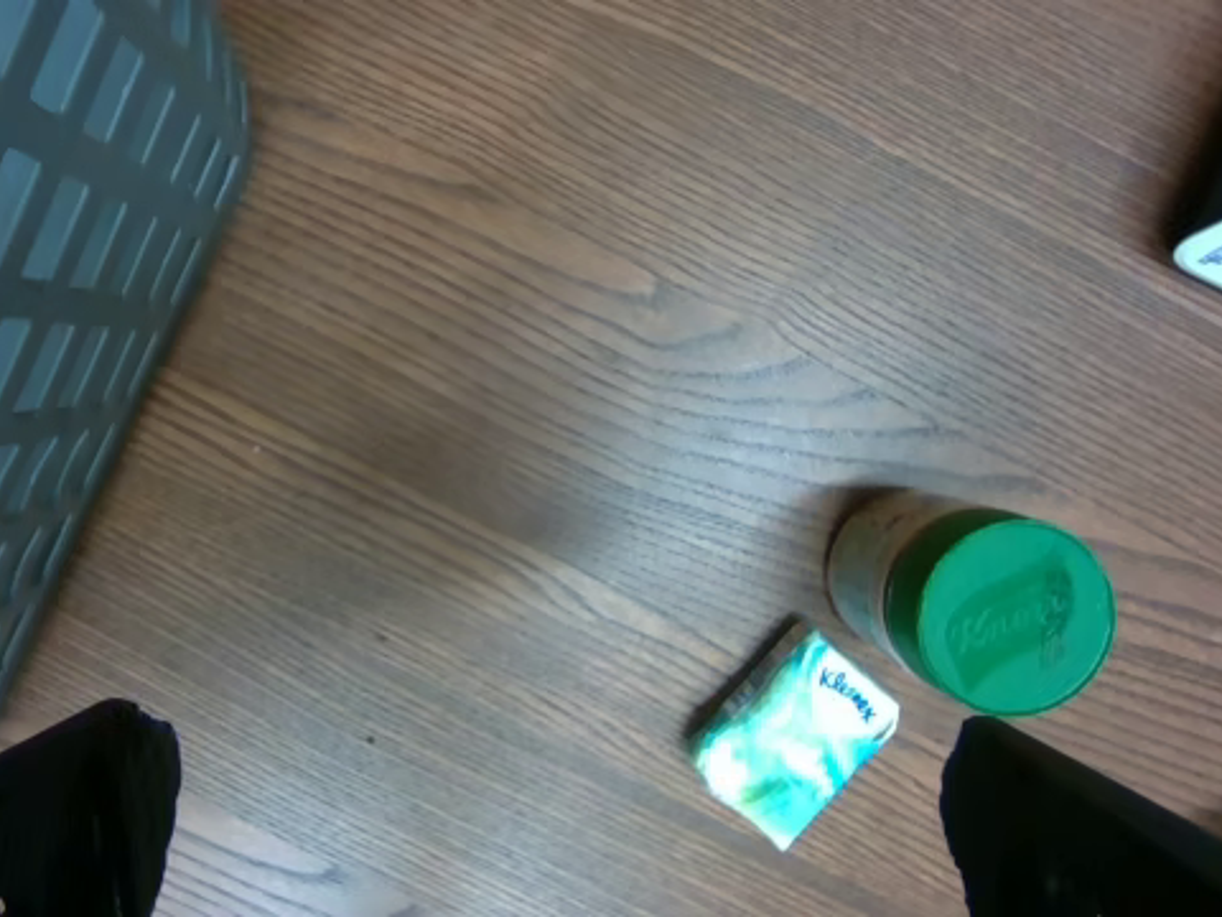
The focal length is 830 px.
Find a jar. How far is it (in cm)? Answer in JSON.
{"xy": [968, 587], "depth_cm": 26.3}
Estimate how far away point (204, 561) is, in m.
0.343
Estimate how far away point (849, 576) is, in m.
0.320
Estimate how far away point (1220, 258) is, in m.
0.317
